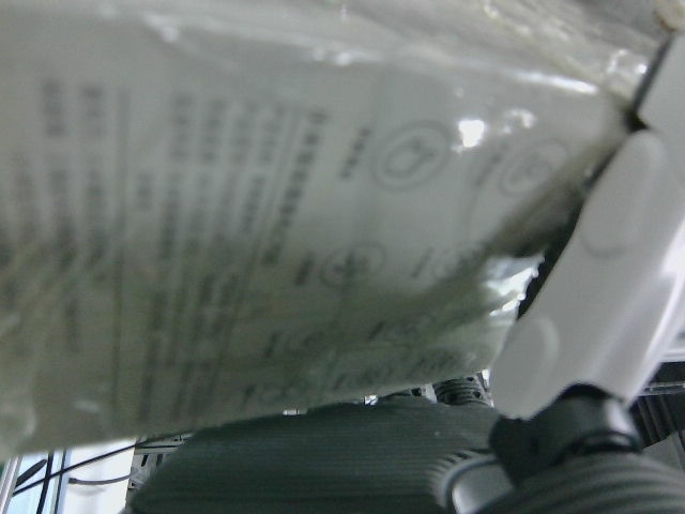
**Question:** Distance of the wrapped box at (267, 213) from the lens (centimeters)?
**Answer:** Around 9.1 centimeters.

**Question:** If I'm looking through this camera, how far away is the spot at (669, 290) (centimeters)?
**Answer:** Around 9.7 centimeters.

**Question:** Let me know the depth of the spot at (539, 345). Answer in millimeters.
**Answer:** Around 106 millimeters.

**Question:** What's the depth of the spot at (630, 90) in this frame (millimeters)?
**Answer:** Around 104 millimeters.

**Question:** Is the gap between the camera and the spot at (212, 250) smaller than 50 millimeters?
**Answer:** No.

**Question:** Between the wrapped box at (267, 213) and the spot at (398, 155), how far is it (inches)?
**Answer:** Around 1.0 inches.

